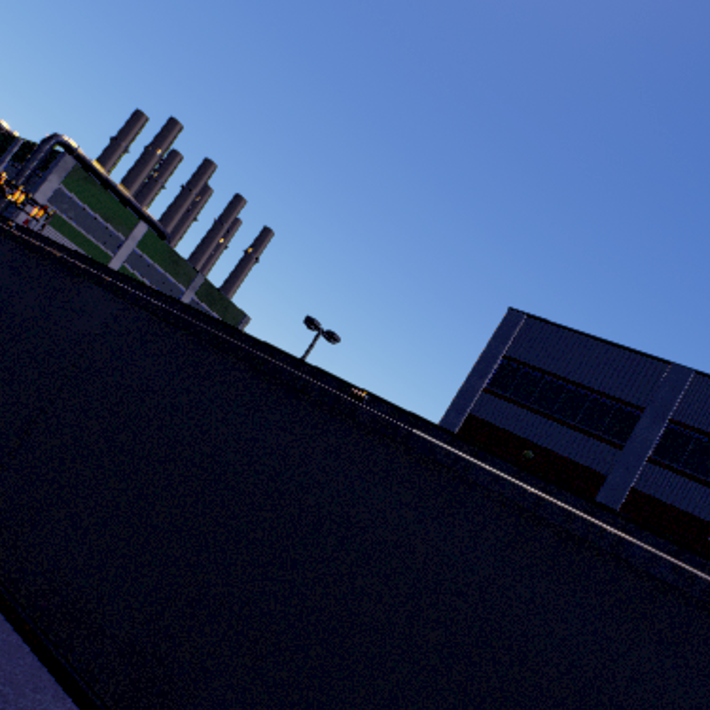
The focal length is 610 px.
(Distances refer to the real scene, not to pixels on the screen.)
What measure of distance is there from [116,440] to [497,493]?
3.29 metres

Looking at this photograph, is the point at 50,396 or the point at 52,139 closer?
the point at 50,396

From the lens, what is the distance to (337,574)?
3.66 meters

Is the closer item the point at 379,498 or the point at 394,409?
the point at 379,498

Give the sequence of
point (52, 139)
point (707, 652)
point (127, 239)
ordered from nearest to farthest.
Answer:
1. point (707, 652)
2. point (52, 139)
3. point (127, 239)

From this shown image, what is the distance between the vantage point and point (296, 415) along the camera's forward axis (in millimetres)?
4440

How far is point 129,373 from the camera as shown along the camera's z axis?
18.1 feet

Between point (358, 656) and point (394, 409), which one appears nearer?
point (358, 656)

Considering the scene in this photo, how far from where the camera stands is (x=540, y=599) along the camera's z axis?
3.04 m

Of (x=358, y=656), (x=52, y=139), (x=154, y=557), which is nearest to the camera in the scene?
(x=358, y=656)

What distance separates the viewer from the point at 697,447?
22.4m

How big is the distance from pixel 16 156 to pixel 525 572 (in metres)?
66.1

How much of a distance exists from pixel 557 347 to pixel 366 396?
24.8m

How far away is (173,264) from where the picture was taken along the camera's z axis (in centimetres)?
6466

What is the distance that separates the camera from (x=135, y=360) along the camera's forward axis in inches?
219

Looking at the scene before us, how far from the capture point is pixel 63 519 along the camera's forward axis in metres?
5.01

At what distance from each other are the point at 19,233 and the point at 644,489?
22.2 meters

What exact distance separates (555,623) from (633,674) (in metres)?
0.44

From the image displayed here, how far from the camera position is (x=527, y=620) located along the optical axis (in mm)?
3015

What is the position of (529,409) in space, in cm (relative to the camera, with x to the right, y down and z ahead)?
(785, 256, 2635)

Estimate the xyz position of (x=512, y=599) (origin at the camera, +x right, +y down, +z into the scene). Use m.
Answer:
(0.87, 1.35, 3.11)

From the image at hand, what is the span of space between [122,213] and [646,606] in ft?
205

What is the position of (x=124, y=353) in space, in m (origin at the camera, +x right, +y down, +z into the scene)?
(-2.01, 0.04, 5.68)
